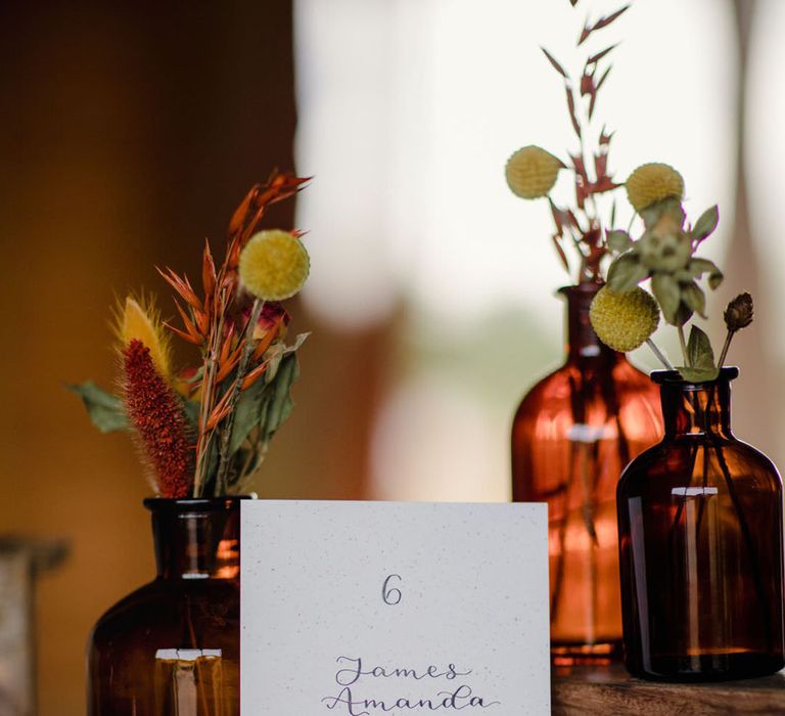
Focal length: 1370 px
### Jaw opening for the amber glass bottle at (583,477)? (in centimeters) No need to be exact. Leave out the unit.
5

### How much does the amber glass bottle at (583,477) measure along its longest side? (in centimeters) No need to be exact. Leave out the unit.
14

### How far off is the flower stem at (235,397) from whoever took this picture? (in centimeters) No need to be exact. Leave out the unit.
49

